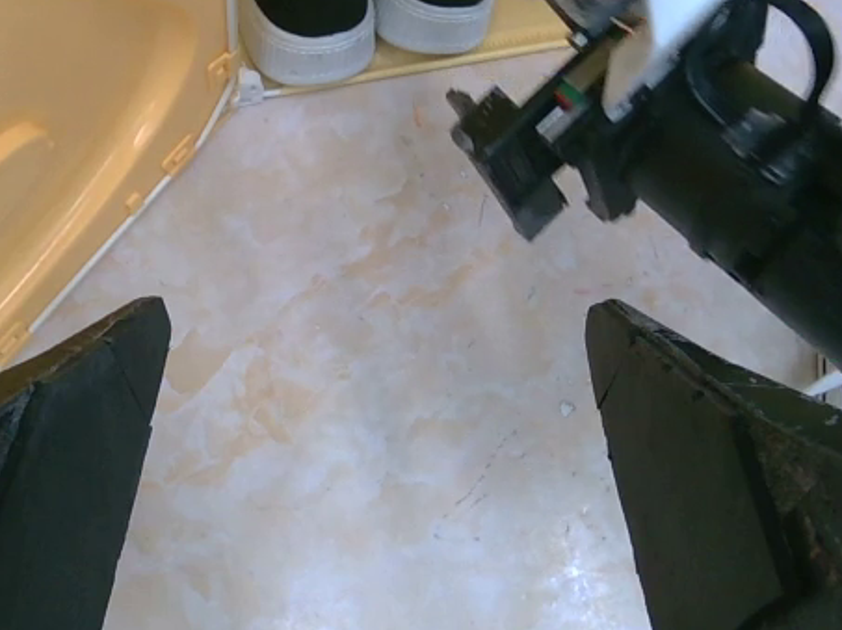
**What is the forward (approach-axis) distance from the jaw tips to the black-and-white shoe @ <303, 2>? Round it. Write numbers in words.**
twenty-five centimetres

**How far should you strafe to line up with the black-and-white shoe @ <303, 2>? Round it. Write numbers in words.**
four centimetres to the left

